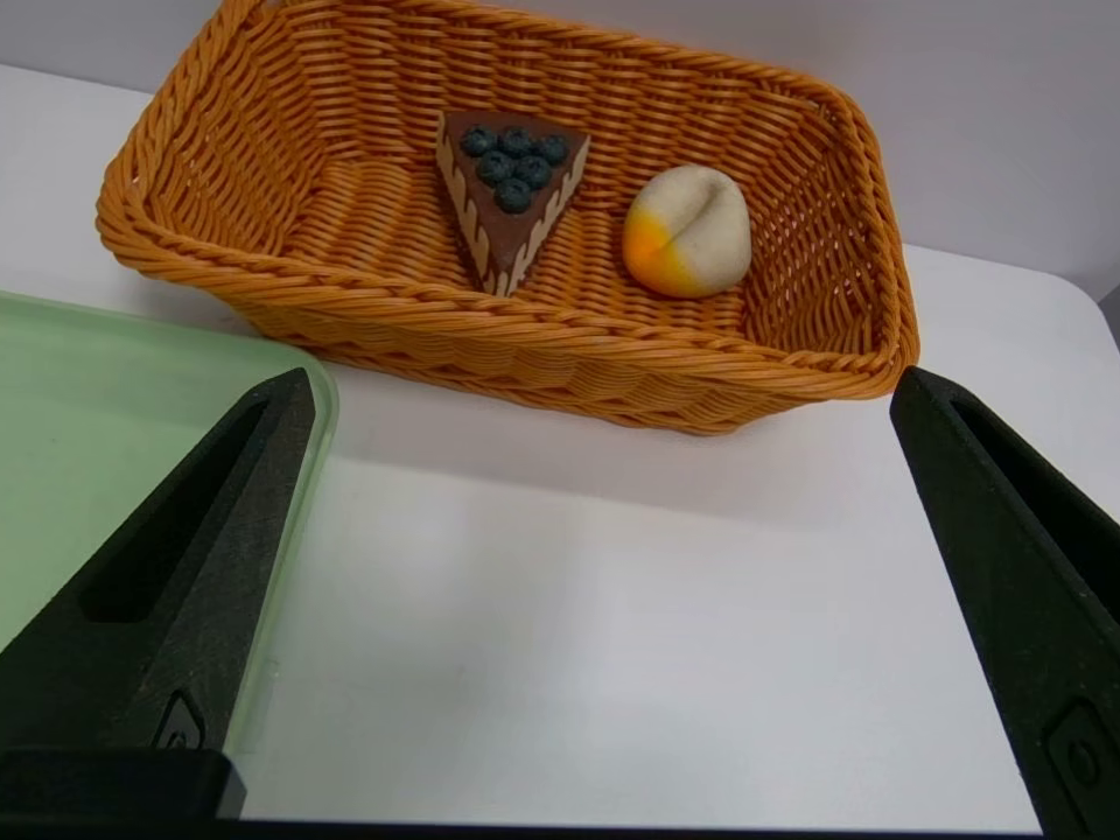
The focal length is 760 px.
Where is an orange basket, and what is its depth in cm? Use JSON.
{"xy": [504, 338], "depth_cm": 25.3}
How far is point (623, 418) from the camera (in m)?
0.34
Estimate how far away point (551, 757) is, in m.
0.26
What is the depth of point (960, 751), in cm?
28.3
